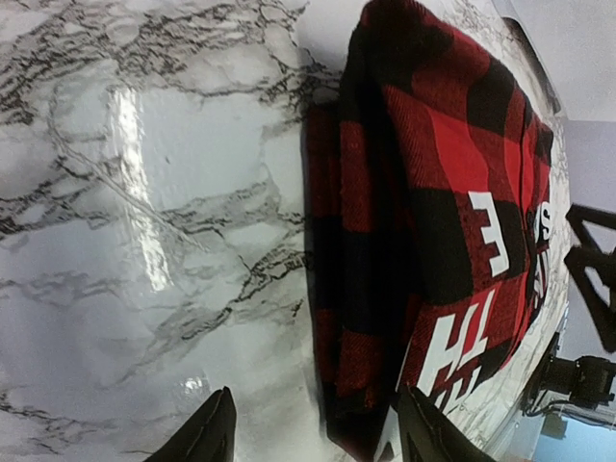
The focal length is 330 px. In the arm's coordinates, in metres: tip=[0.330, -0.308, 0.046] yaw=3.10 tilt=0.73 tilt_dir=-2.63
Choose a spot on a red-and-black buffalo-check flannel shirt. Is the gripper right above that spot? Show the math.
Red-and-black buffalo-check flannel shirt: at (433, 130)
Spot straight below the gripper: (261, 365)
Error right in the picture ≈ 0.053 m
Error up in the picture ≈ 0.091 m
Picture right, in the arm's axes = (cos(yaw), sin(yaw)) = (cos(3.10), sin(3.10)) = (-0.999, 0.042)
Picture up, in the arm's axes = (-sin(yaw), cos(yaw)) = (-0.042, -0.999)
Move = error right × picture right + error up × picture up = 0.053 × (-0.999, 0.042) + 0.091 × (-0.042, -0.999) = (-0.057, -0.089) m
Target = tip + move = (0.330, -0.308) + (-0.057, -0.089) = (0.273, -0.397) m
Length of the move = √((-0.057)² + (-0.089)²) = 0.106 m
Lined up (within 0.02 m)? 0.106 ≥ 0.02, so no
